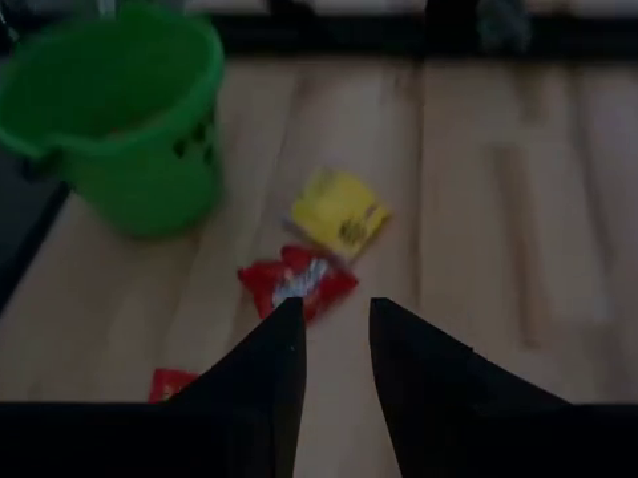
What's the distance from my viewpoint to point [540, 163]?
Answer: about 0.398 m
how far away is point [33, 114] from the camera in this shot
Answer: about 0.314 m
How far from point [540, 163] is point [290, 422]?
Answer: about 0.395 m
